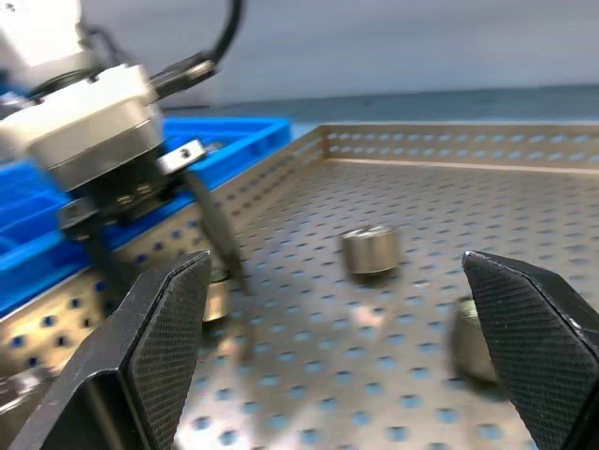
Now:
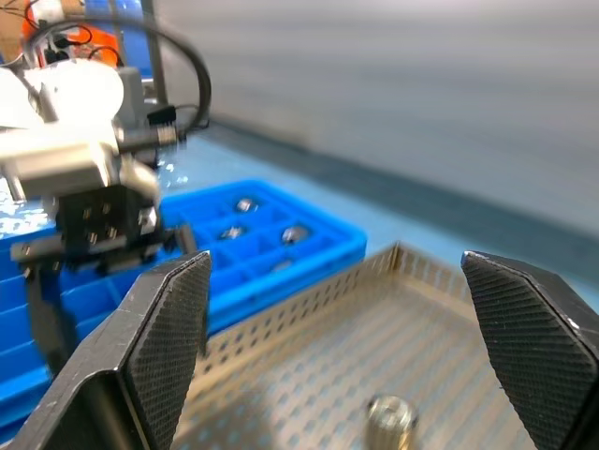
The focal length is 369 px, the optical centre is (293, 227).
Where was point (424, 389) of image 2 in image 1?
[392, 222]
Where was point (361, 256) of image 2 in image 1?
[288, 138]
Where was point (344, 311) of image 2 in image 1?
[290, 196]
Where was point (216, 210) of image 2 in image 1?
hidden
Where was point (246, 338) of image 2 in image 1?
[188, 234]
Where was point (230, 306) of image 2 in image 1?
hidden
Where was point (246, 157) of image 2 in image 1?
hidden
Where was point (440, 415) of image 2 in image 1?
[415, 233]
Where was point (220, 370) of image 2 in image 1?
hidden
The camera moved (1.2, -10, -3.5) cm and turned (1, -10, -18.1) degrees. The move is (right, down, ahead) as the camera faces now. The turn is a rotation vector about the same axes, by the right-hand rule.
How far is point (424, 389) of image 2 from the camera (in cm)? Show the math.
Same point in image 1: (392, 222)
Lens distortion: small
With the camera's turn undone = (392, 222) rotated by (-1, 10, 18.1) degrees = (459, 272)
Shift in y = 272 - 389 = -117 px
Pixels from centre = 272 - 227 = 45 px
Depth = (focal length · move down - pixels from centre · move ahead) / shift = (369 · (-10) - 45 · (-3.5)) / (-117) = (-3690 - (-157.5)) / (-117) = -3532.5 / (-117) = 30.2 cm
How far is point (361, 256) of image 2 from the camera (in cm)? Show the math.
Same point in image 1: (288, 138)
Lens distortion: small
With the camera's turn undone = (288, 138) rotated by (-1, 10, 18.1) degrees = (379, 156)
Shift in y = 156 - 256 = -100 px
Pixels from centre = 156 - 227 = -71 px
Depth = (focal length · move down - pixels from centre · move ahead) / shift = (369 · (-10) - (-71) · (-3.5)) / (-100) = (-3690 - 248.5) / (-100) = -3938.5 / (-100) = 39.4 cm
